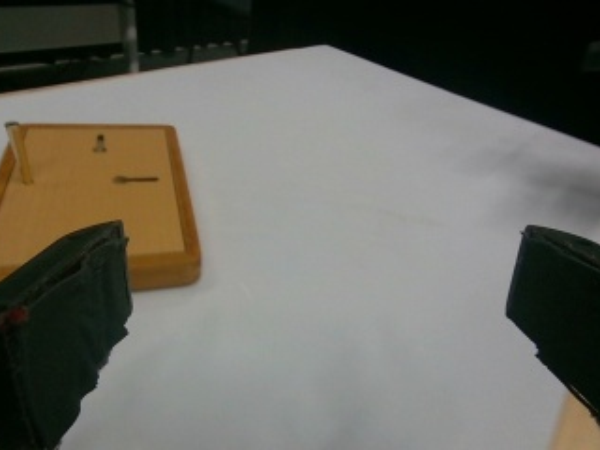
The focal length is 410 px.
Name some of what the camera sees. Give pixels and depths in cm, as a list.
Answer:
- thin upright wooden peg (19,152): 24.3 cm

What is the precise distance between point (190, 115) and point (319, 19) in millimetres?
954

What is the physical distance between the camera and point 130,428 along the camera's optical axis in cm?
17.0

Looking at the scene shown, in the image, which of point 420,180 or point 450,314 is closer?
point 450,314

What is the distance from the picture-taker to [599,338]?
0.230ft

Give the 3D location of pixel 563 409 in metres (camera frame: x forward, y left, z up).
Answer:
(0.219, -0.138, -0.097)

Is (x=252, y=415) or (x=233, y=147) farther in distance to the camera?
(x=233, y=147)

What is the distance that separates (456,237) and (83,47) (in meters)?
2.286

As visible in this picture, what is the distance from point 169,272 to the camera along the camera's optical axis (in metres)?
0.226

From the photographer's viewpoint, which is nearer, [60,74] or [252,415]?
[252,415]

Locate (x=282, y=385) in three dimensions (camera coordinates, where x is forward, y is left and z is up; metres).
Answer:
(0.200, 0.009, -0.079)

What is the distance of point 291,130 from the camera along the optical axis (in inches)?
16.82

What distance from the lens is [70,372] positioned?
6.5 centimetres

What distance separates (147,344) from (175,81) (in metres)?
0.371

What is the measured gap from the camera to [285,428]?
0.184 meters

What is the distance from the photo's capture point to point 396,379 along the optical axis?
0.214 m

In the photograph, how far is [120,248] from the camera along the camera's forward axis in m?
0.081

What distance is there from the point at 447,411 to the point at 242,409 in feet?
0.334
